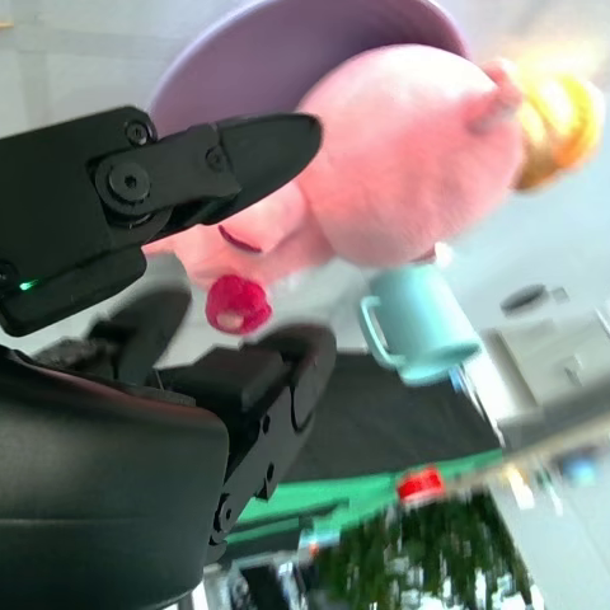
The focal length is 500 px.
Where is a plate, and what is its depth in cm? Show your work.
Pixel: (250, 43)
Edge pixels: (165, 75), (451, 23)
Size in pixels = √((451 - 165)² + (75 - 23)²) = 291 px
Physical size ≈ 13.7 cm
Distance from the camera = focal length · physical size / size in pixels = 500 · 13.7 / 291 = 23.5 cm
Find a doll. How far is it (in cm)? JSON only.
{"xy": [403, 167], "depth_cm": 21.7}
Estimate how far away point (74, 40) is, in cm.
22.4
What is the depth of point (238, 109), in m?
0.270
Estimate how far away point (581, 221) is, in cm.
47.9
